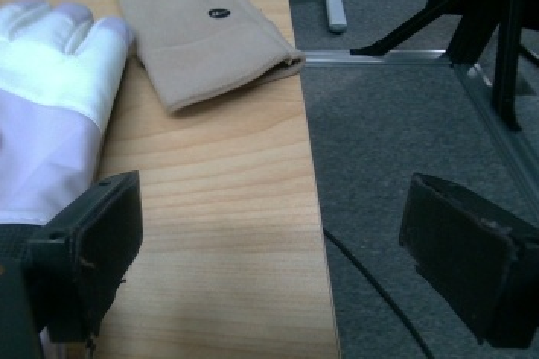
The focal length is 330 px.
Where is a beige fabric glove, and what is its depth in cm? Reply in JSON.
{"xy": [213, 49], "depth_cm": 19.0}
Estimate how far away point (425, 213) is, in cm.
8.3
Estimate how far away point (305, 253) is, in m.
0.125
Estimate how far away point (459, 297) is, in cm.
7.3
